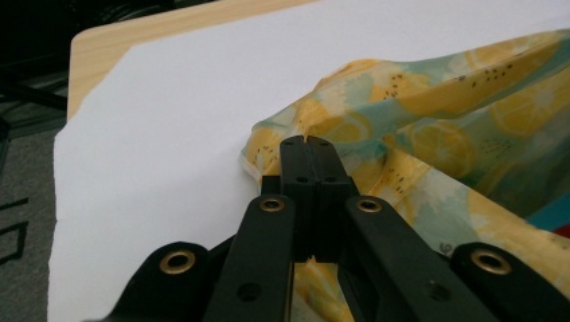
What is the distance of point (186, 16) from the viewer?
0.358 meters

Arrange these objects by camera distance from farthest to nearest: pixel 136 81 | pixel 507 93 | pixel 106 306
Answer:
1. pixel 136 81
2. pixel 106 306
3. pixel 507 93

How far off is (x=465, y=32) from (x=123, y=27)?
0.390 meters

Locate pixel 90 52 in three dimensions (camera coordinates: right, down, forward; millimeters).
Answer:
(-219, -123, 327)

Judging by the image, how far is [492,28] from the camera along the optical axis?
304 millimetres

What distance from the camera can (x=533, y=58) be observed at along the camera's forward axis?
10.4 centimetres

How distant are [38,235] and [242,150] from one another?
39.06 inches

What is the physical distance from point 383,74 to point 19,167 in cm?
130.8

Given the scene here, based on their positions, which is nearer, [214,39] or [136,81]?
[136,81]

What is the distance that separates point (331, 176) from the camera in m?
0.085

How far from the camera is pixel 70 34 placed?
3.889 ft

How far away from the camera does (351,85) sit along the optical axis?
125 millimetres

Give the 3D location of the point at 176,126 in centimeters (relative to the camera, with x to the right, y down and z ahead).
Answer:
(-8.6, -2.8, 23.3)

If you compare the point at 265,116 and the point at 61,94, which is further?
the point at 61,94

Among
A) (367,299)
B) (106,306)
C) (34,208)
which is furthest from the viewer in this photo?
(34,208)

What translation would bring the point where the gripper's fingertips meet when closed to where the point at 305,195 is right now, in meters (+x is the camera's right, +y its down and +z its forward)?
(-0.004, 0.008, -0.028)

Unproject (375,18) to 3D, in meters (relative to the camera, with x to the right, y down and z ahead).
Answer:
(0.100, -0.158, 0.320)

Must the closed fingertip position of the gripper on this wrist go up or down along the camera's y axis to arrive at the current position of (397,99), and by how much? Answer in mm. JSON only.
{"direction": "up", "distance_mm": 26}

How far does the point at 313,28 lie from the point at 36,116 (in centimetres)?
129.5

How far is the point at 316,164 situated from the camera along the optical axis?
93 mm

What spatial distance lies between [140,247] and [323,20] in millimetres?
283

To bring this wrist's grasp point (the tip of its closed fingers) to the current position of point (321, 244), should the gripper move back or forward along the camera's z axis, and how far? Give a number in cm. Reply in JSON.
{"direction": "back", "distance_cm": 2.6}

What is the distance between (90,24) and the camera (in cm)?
138.9

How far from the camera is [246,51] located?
0.289 metres

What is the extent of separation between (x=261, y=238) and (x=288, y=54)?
0.253 meters

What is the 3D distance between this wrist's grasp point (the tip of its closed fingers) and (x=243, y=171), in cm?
10.2

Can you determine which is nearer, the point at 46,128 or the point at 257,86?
the point at 257,86
